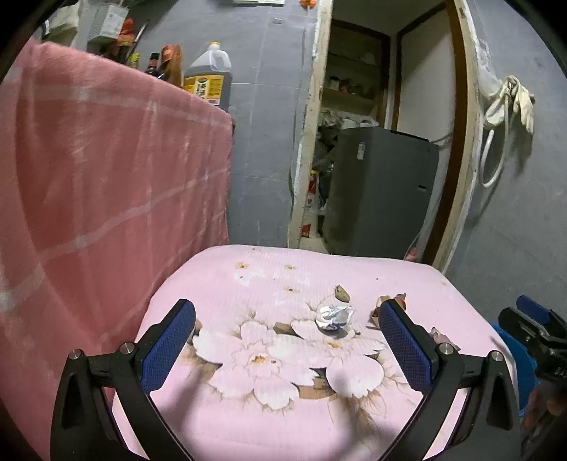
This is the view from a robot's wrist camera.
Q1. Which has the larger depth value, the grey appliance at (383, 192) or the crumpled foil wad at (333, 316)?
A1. the grey appliance

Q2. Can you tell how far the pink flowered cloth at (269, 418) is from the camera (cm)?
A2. 11.1 cm

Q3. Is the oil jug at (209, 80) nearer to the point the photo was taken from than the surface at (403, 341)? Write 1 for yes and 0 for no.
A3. 0

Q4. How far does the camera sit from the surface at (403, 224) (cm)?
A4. 113.6 cm

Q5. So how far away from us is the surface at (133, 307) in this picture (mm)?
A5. 192 mm

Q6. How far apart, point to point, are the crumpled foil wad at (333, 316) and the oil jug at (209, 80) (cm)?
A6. 61.4 cm

